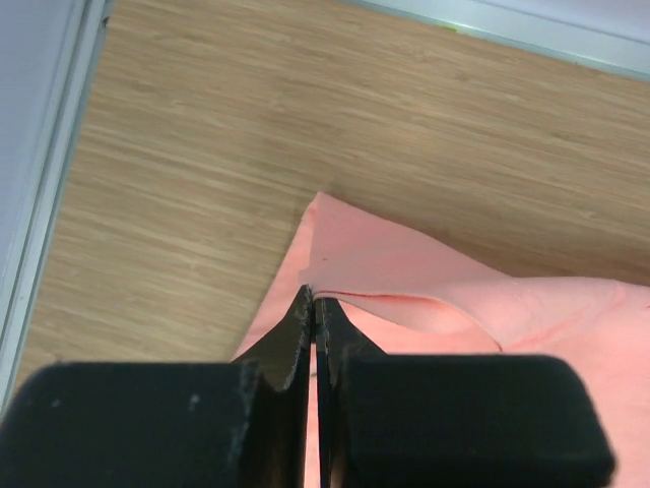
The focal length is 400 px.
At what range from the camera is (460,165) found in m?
0.291

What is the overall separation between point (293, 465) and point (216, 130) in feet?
0.898

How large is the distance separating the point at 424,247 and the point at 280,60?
17.3 cm

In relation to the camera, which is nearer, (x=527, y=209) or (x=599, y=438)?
(x=599, y=438)

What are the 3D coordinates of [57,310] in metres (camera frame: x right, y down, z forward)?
(-0.210, 0.050, 0.309)

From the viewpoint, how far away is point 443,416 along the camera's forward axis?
3.1 centimetres

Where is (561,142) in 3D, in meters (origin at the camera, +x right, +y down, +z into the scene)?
(0.171, -0.075, 0.287)

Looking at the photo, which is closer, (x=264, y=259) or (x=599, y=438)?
(x=599, y=438)

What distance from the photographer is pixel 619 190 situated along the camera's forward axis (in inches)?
11.24

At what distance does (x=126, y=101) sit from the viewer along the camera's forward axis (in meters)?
0.302

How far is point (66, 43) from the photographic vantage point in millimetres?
328

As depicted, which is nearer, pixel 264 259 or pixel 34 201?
pixel 264 259

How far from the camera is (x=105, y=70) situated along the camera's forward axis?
11.92 inches

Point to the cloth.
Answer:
(427, 295)

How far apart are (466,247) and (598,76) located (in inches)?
6.11

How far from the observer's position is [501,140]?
289mm

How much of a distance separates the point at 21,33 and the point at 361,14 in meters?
0.268

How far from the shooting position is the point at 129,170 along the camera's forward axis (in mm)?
303
